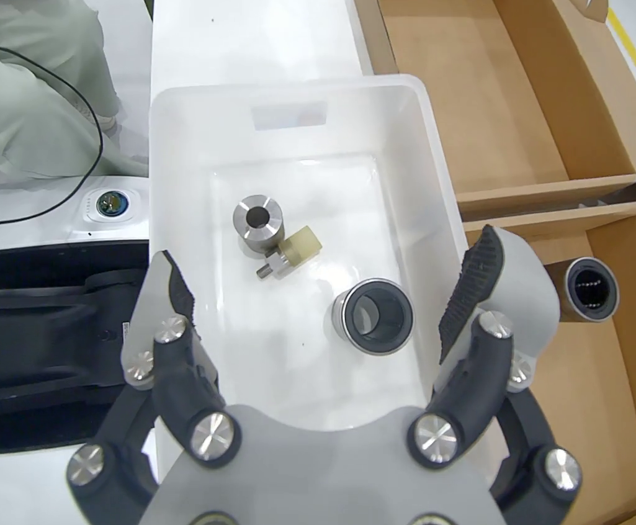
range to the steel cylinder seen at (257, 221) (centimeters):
24
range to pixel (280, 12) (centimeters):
33
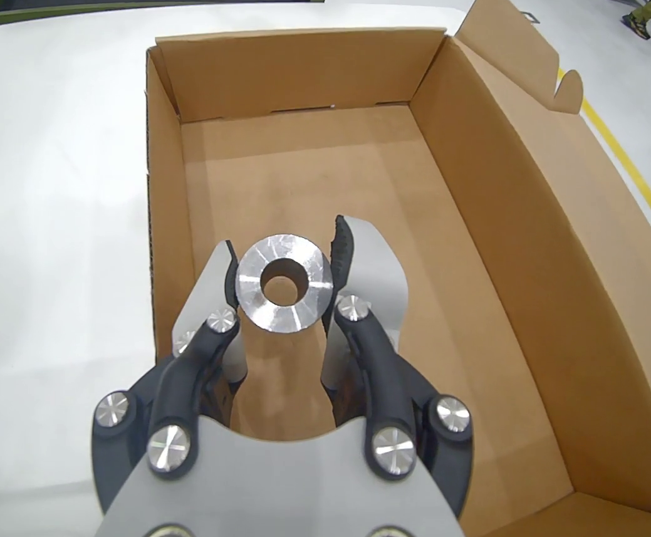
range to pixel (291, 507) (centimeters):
5
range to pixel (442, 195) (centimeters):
24
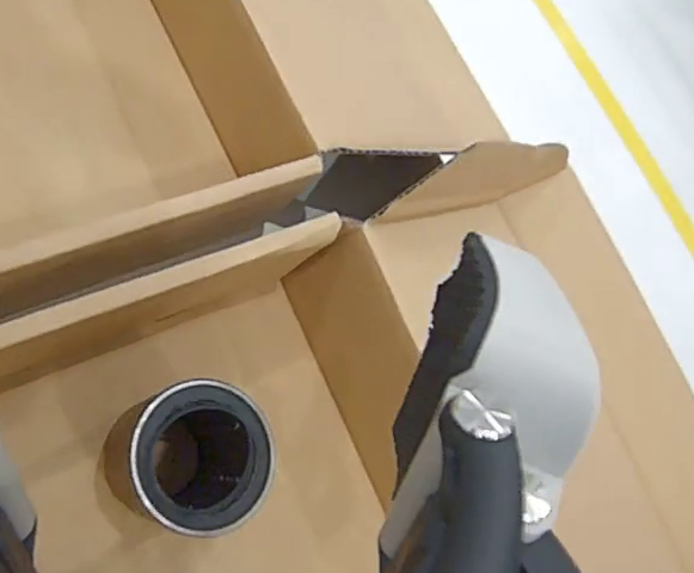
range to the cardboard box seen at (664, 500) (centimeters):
42
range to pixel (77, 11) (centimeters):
29
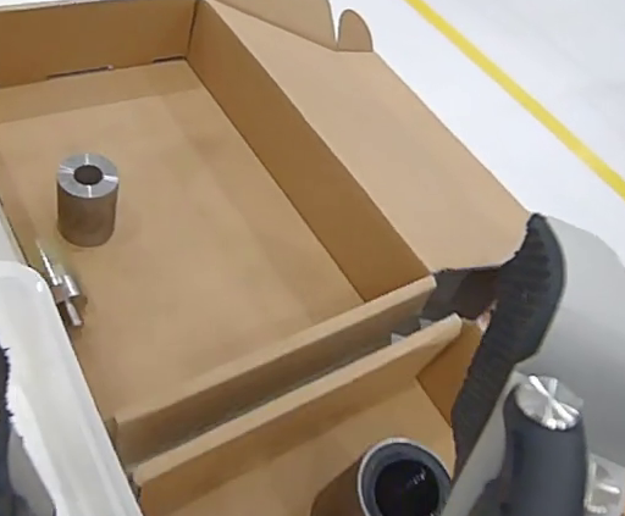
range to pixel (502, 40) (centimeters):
220
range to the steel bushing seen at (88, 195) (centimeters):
35
